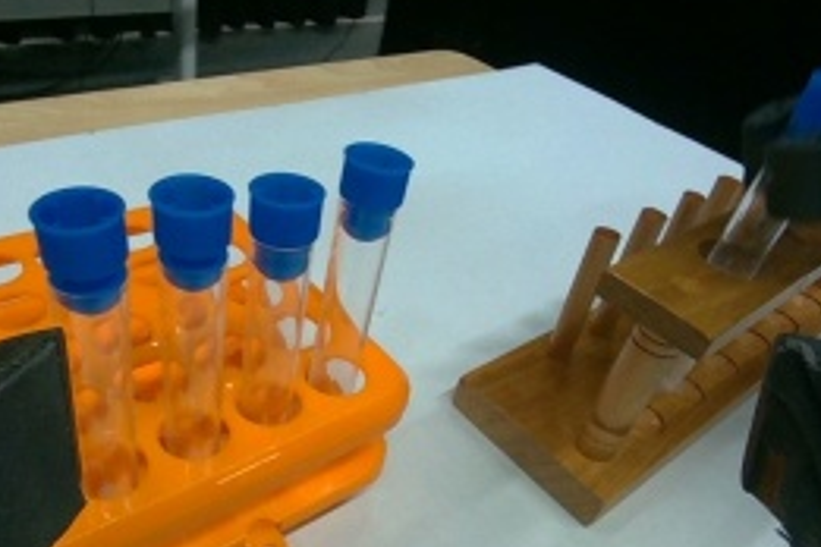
If you stood in front of the camera facing into its lens, which hand would be on the side of the blue cap at column 80, row 212: left or right?
right
Which side edge of the image is the blue-capped test tube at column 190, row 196 close to, right or left?
left
To group a napkin with the blue-capped test tube, which side of the photo, left or right, should it be placed on?
left
